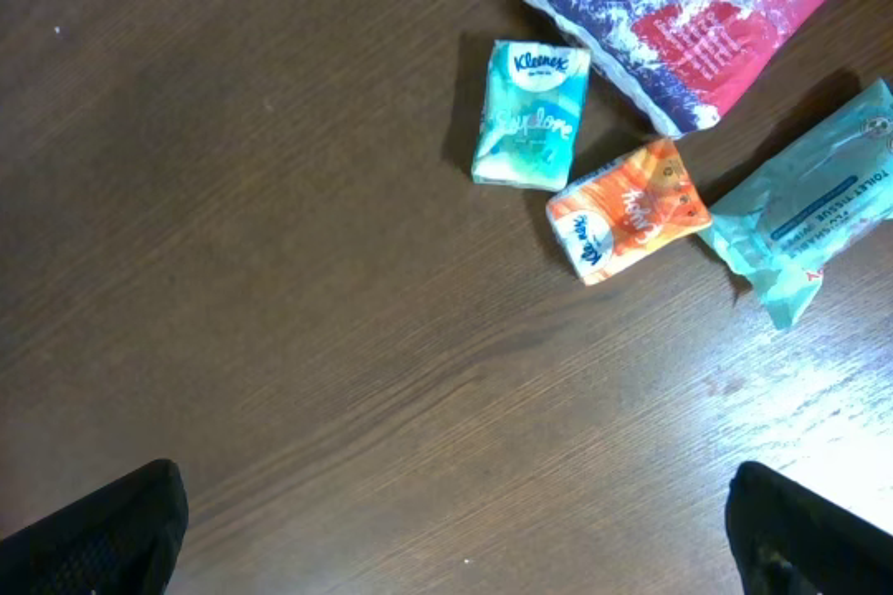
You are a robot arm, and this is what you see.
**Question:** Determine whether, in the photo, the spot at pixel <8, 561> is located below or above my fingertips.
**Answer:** below

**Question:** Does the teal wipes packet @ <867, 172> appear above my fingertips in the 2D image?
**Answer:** yes

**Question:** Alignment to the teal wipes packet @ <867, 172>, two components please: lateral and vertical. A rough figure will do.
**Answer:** right: 8 inches and up: 1 inch

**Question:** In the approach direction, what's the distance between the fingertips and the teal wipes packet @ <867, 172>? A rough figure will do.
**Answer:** 8 inches

